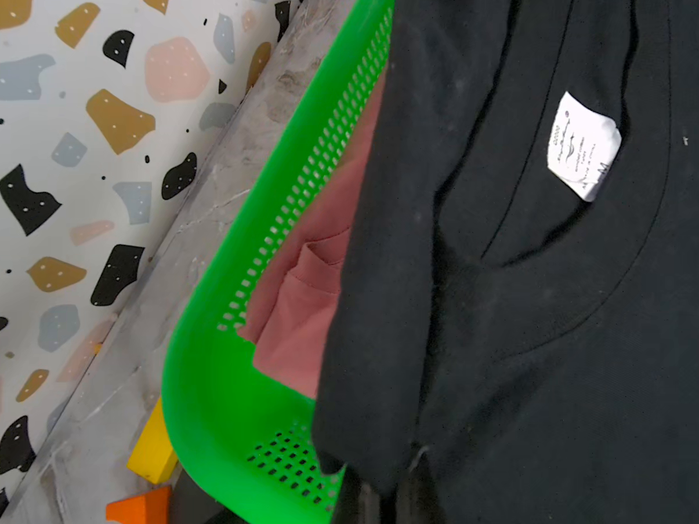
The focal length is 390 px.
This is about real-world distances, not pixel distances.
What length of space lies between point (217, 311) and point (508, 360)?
172 millimetres

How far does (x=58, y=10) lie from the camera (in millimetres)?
264

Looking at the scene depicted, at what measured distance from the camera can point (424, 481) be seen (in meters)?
0.08

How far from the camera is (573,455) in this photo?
130mm

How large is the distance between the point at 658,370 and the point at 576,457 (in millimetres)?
47

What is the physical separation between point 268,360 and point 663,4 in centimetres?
25.1

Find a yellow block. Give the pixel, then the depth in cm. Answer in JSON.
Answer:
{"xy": [154, 450], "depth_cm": 31.7}

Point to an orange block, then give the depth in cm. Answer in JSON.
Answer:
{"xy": [141, 522], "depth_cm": 29.3}

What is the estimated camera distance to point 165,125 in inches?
14.23

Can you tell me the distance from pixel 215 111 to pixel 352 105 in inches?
7.23

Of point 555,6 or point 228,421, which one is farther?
point 228,421

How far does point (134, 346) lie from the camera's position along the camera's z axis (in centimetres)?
35.9

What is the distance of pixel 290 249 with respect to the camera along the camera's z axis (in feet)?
0.84

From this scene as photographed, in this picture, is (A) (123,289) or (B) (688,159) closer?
(B) (688,159)

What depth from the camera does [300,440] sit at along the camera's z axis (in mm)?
261

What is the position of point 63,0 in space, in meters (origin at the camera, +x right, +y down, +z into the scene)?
(-0.179, -0.157, 0.264)

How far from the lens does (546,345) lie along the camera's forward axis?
0.412 ft

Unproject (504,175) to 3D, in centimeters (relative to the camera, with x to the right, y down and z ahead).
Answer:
(5.1, -2.7, 12.2)

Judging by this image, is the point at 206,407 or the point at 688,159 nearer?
the point at 688,159
